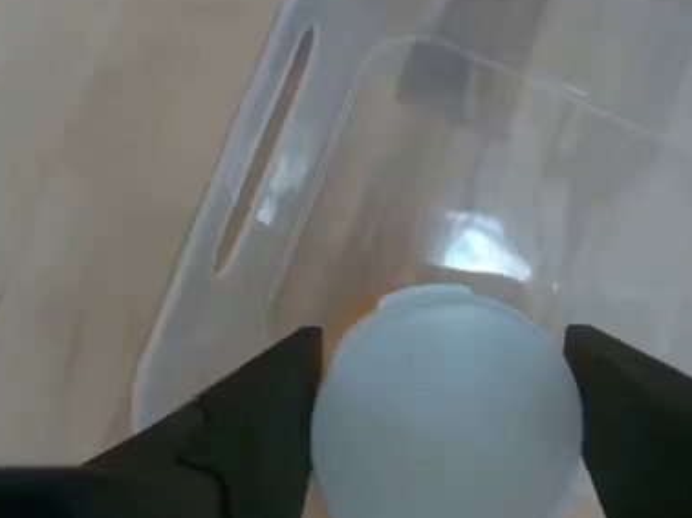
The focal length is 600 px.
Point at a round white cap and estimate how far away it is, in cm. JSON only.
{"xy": [442, 398], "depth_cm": 9.3}
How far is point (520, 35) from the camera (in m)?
0.191
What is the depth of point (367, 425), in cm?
9.2
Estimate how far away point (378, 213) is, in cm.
18.7
